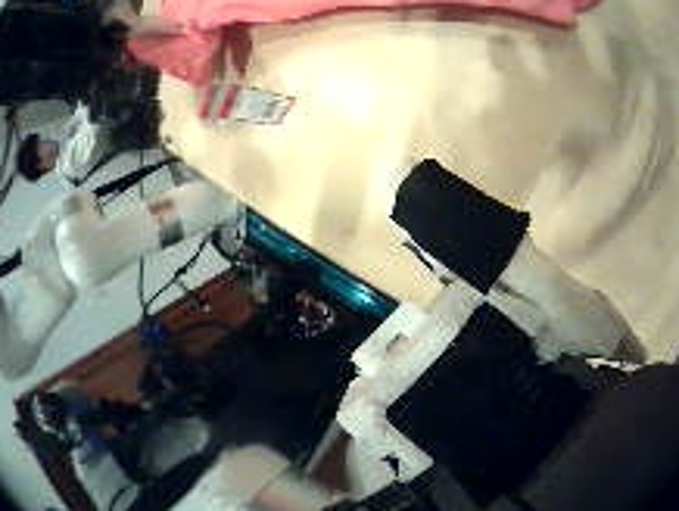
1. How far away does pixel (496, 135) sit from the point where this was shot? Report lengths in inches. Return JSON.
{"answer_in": 5.6}
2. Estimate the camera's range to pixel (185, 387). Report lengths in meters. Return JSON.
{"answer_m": 0.218}
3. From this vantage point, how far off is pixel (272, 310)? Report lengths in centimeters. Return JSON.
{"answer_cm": 36.7}
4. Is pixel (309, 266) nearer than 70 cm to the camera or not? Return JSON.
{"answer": true}
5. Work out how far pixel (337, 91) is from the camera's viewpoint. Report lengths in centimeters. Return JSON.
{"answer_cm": 18.7}
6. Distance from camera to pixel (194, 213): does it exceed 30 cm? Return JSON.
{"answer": true}
